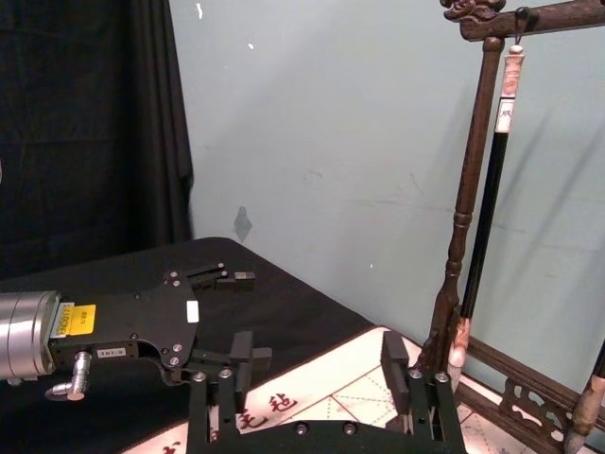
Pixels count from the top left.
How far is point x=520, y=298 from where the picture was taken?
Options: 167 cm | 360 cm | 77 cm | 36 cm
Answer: 36 cm
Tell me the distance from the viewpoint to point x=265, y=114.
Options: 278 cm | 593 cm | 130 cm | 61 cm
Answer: 61 cm
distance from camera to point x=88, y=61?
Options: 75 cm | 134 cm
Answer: 75 cm
